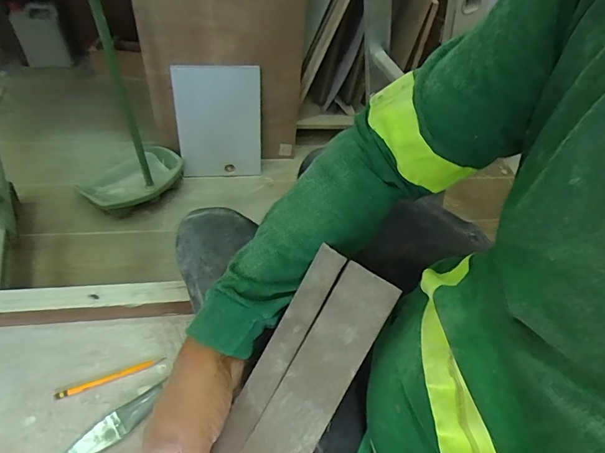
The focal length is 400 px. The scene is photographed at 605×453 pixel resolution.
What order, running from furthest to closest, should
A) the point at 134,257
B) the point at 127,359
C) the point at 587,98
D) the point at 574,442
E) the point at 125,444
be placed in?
the point at 134,257 → the point at 127,359 → the point at 125,444 → the point at 587,98 → the point at 574,442

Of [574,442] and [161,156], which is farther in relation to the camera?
[161,156]

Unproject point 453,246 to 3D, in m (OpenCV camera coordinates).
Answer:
(0.215, 0.028, 0.574)

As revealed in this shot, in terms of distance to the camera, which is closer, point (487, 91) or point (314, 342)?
point (487, 91)

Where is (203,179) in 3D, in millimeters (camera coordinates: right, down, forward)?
(-328, -156, 1336)

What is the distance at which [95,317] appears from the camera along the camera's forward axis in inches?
23.59

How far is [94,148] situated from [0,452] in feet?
3.57

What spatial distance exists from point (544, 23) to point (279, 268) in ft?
0.89

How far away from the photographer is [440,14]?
1.32 m

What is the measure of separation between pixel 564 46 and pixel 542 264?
0.13 m

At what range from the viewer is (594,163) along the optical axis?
0.703ft

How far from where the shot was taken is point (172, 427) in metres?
0.33

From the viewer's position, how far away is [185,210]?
124.3 cm

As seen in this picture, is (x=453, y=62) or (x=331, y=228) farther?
(x=331, y=228)

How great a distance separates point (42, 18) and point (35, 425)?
1421 millimetres

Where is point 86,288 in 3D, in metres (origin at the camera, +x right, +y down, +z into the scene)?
(-0.317, 0.091, 0.592)

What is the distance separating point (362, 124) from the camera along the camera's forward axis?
1.272 feet

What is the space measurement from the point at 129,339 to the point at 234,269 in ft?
1.02

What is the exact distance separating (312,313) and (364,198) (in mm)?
119

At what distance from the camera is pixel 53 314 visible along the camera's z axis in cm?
57.3

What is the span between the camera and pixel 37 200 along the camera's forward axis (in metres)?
1.22

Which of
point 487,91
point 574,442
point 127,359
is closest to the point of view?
point 574,442

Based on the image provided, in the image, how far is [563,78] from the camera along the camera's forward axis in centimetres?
24.1
